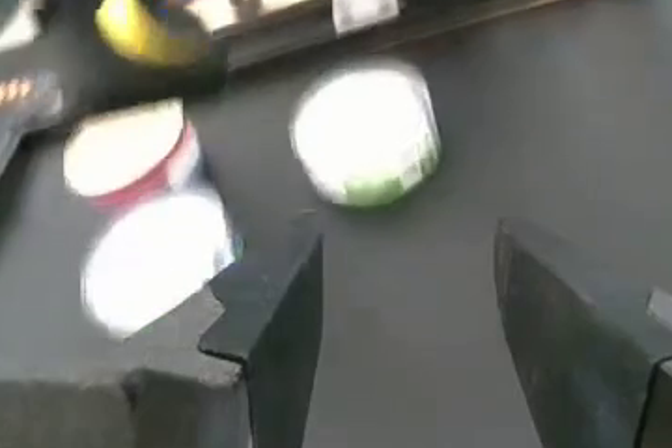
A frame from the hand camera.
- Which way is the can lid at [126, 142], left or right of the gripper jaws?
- left
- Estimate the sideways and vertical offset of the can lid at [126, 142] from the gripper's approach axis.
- left: 15.1 centimeters; down: 7.3 centimeters
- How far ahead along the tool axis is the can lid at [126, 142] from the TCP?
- 25.4 centimeters
